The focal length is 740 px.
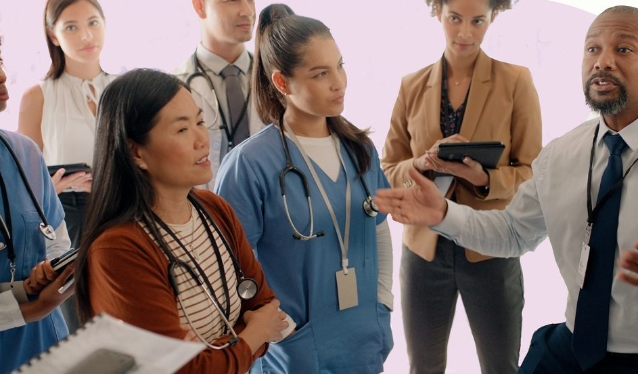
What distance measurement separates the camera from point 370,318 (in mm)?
2369

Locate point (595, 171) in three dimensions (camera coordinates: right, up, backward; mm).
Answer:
(790, 43, -2134)

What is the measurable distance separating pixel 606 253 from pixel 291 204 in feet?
2.98

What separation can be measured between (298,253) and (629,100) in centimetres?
105

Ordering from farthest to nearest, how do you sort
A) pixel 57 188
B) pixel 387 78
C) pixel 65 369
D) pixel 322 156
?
pixel 387 78, pixel 57 188, pixel 322 156, pixel 65 369

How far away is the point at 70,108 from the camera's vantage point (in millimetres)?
3216

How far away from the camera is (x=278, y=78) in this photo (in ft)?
7.87

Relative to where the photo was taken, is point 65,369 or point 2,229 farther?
point 2,229

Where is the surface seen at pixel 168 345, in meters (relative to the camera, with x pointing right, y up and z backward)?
(-0.25, -0.26, -1.20)

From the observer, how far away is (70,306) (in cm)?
304

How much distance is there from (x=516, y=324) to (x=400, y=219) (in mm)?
809

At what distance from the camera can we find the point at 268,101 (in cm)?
250

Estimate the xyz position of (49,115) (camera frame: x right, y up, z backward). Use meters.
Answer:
(-1.17, 0.31, -3.20)

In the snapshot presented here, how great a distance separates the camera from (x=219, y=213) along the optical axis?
201 cm

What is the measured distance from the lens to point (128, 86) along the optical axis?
186 centimetres

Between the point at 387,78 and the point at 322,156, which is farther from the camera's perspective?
the point at 387,78

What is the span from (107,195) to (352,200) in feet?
2.72

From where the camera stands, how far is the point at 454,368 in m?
3.85

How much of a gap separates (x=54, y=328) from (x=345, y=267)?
88 centimetres

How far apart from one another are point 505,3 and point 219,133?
51.5 inches

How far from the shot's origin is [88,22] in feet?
10.6

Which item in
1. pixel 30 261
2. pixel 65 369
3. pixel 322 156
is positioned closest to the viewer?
pixel 65 369

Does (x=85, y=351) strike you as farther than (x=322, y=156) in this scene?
No
